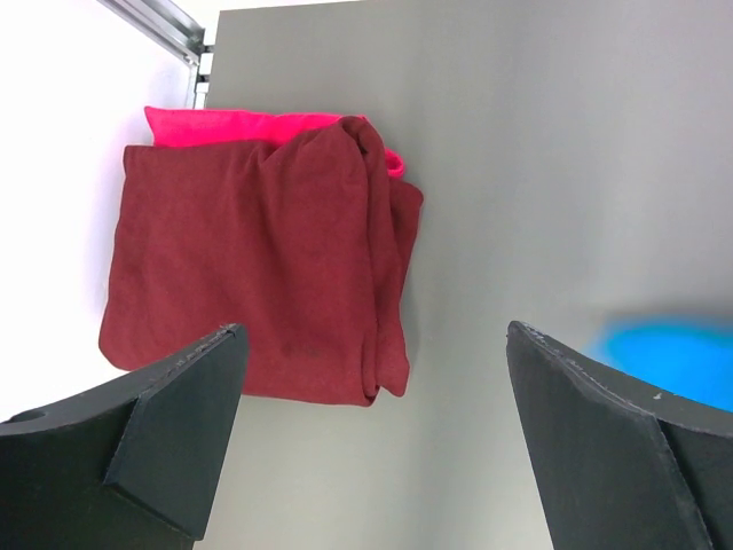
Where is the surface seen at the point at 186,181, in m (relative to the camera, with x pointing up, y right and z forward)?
(0.076, -0.151, 0.362)

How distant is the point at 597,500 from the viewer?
0.286ft

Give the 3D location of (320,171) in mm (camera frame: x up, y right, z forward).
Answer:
(72, -36, 310)

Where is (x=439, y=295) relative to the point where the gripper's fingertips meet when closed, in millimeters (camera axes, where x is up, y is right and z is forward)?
(5, 49, 189)

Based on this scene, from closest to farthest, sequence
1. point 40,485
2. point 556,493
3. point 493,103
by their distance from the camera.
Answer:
point 40,485 < point 556,493 < point 493,103

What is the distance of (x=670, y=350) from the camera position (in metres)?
0.29

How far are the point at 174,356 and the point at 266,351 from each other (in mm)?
209

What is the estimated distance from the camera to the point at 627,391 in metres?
0.09

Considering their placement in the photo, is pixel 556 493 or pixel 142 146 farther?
pixel 142 146

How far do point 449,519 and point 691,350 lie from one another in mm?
203

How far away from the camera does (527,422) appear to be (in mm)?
128

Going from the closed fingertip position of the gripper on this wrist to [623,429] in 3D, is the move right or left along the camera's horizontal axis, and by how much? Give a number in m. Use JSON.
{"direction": "right", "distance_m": 0.043}

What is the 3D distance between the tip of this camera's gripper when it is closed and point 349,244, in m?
0.16

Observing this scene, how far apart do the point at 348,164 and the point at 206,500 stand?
0.23 meters

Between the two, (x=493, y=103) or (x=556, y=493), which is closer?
(x=556, y=493)

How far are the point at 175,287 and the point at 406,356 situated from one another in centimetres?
19.0

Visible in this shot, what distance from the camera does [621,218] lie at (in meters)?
0.30

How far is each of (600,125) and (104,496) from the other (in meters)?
0.34

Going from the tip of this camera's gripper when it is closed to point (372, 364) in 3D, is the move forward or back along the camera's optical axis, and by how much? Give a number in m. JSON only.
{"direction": "forward", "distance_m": 0.147}

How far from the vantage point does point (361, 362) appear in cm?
29.1

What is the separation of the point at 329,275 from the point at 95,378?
0.869 feet

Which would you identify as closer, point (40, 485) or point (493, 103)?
point (40, 485)

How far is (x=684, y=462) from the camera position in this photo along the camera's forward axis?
62 mm

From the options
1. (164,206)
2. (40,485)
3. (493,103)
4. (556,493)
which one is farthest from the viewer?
(164,206)

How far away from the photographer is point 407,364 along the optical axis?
30.1 centimetres

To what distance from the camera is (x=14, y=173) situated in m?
0.32

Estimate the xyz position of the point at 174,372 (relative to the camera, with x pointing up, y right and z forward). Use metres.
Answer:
(-0.022, -0.044, 0.099)
